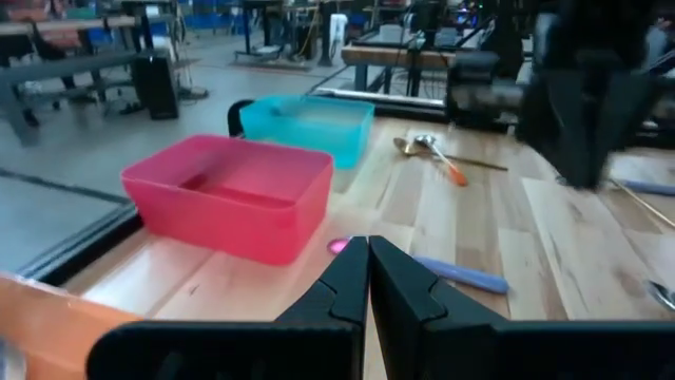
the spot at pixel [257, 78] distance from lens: 460.5 centimetres
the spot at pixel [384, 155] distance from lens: 54.0 centimetres
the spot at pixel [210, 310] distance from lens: 26.8 centimetres
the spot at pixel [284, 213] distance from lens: 28.1 centimetres
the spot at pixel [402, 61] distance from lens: 166.1 centimetres
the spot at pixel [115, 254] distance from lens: 31.9 centimetres
